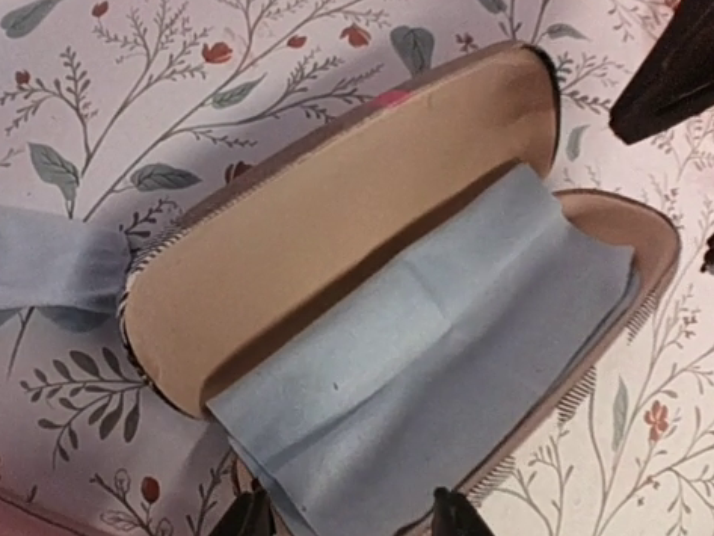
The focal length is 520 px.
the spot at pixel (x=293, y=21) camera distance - 18.8 centimetres
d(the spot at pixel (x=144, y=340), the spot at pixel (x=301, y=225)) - 4.8 centimetres
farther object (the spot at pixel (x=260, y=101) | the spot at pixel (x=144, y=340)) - the spot at pixel (x=260, y=101)
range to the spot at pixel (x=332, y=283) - 14.7 centimetres
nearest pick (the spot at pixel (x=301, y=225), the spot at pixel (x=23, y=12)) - the spot at pixel (x=301, y=225)
